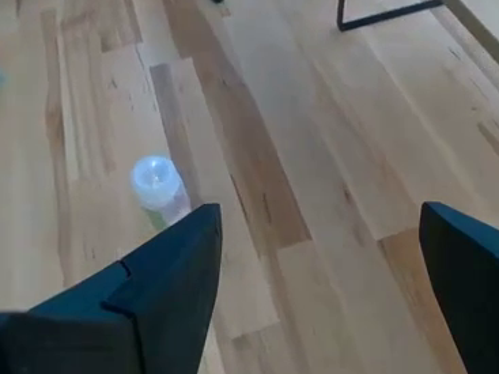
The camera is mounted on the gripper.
How much lateral travel brings the tool tip in line with the bottle at pixel column 155, row 178?
1. left: 3.9in 2. right: 3.9in

1

Depth to the bottle at pixel column 155, row 178, please.
1. 19.8in 2. 12.0in

2

